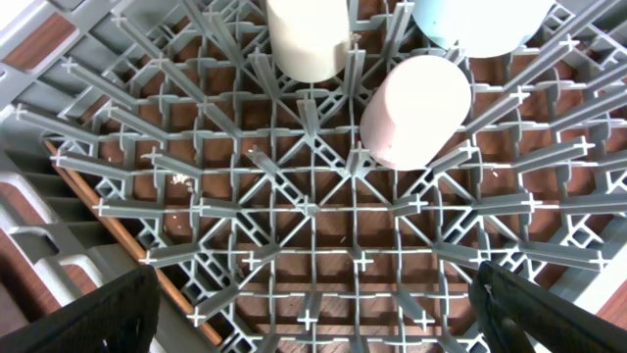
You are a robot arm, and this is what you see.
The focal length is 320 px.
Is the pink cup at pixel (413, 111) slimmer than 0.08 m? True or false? true
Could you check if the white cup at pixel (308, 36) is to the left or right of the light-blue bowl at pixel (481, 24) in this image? left
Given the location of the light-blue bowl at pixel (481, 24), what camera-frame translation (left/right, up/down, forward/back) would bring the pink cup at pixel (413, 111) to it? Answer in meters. right by 0.065; up by 0.075; forward by 0.037
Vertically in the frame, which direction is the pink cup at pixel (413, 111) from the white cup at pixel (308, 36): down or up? down
